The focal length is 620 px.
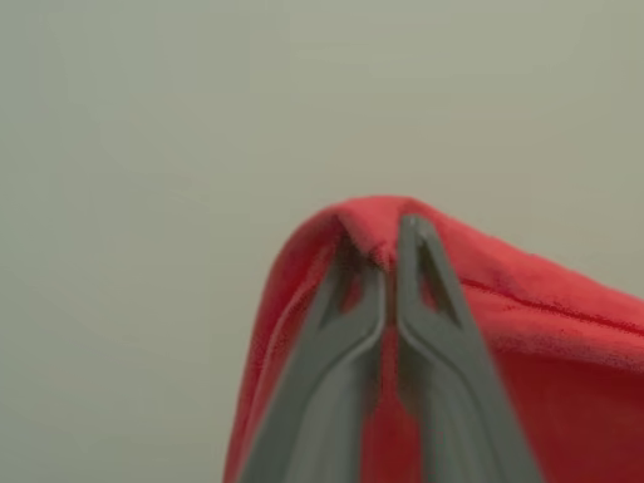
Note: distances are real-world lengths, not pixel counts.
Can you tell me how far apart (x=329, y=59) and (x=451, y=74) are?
0.080 m

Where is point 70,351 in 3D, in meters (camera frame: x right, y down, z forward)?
(-0.168, 0.074, 0.431)

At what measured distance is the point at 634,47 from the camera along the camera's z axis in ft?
1.284

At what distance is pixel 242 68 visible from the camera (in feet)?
1.259

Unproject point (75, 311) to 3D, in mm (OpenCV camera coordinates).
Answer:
(-162, 46, 423)

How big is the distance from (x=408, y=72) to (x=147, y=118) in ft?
0.550

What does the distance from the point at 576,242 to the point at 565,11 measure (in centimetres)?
15.9

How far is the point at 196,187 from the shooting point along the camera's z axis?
403mm

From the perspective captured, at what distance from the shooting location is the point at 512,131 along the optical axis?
40.3 centimetres

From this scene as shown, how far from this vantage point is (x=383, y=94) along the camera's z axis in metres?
0.392

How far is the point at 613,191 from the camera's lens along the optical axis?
1.372ft

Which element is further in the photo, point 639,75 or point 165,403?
point 165,403

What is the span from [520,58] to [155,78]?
23.4cm

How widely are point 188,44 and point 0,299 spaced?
0.207 metres

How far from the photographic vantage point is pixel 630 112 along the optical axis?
0.403 m

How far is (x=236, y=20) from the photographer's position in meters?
0.376

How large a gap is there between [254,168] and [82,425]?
0.219 m

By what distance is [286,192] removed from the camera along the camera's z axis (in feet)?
1.334

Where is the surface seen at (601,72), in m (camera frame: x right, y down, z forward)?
(0.189, -0.114, 0.395)

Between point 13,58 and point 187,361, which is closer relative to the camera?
point 13,58
